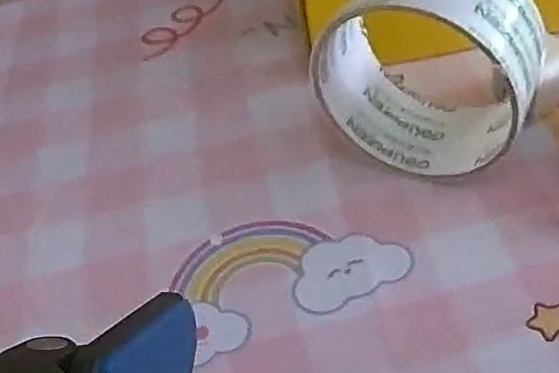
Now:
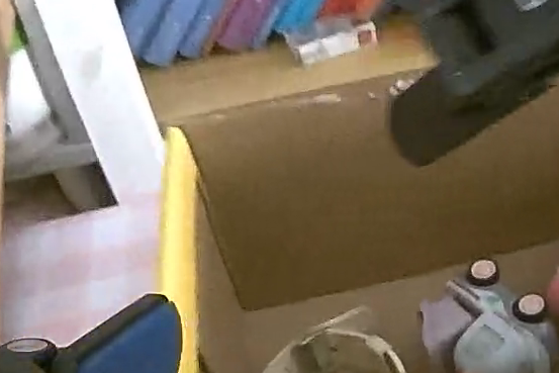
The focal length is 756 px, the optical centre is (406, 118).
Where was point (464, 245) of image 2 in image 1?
out of view
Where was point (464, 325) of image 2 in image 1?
out of view
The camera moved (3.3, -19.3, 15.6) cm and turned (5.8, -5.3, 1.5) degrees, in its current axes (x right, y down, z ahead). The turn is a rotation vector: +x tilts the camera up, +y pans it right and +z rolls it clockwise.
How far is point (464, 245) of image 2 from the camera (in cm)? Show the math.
Match in image 1: out of view, so can't triangulate
Depth by eye ≈ 37.1 cm
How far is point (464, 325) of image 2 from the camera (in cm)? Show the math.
Match in image 1: out of view, so can't triangulate
Depth by eye ≈ 30.5 cm
